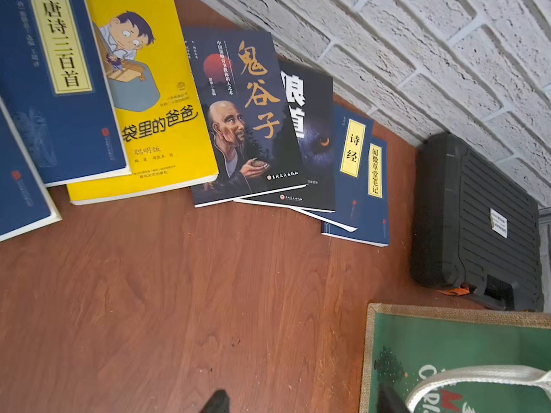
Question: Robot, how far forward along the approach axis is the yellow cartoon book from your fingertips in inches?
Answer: Approximately 12.6 inches.

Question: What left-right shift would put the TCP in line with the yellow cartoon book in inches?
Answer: Just about 7.5 inches left.

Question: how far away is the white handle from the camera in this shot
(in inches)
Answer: 10.0 inches.

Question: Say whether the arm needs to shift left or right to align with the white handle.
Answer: That's right.

